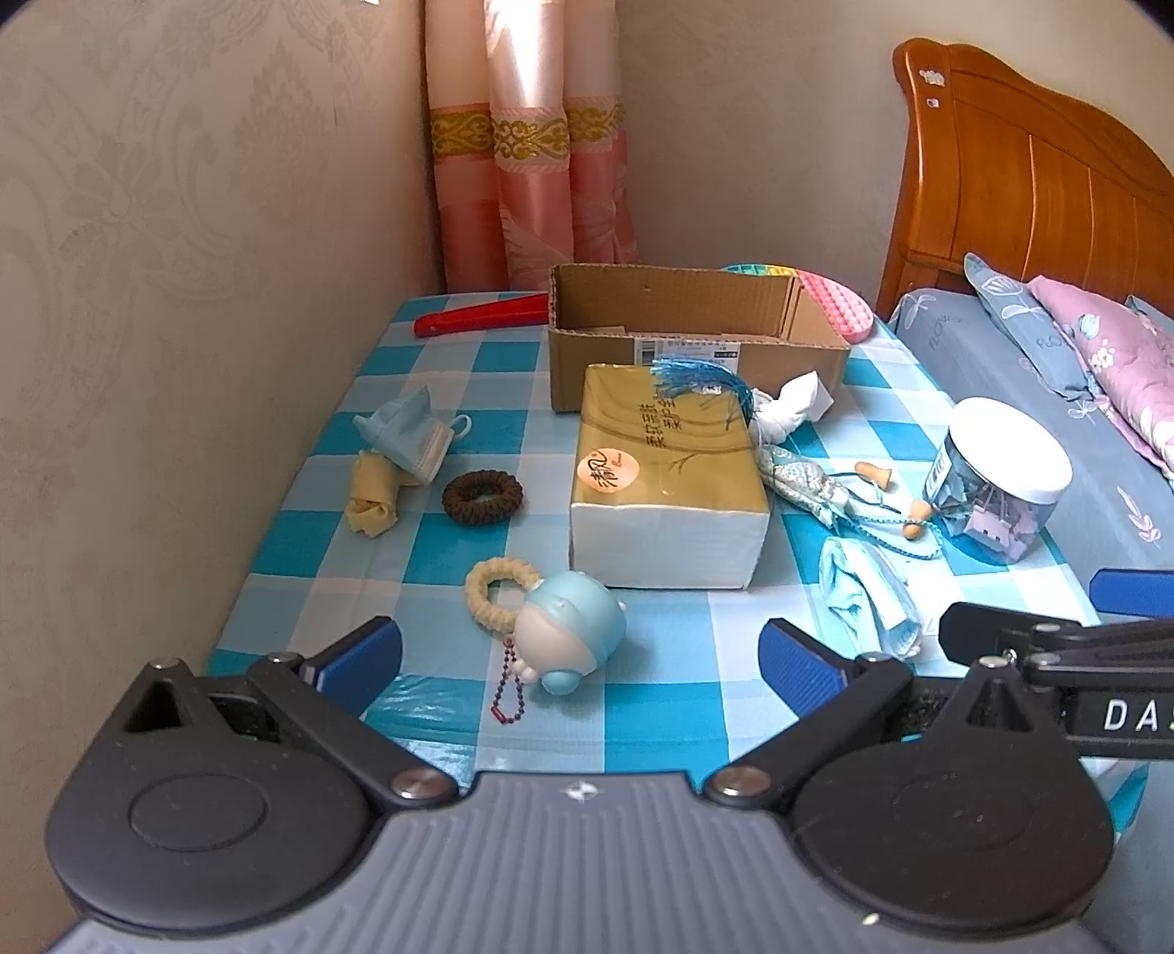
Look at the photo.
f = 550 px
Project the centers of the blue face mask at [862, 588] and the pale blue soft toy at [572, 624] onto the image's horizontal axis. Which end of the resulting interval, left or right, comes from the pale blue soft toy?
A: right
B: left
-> B: left
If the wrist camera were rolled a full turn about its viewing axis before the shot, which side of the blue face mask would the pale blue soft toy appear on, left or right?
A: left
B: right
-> A: left
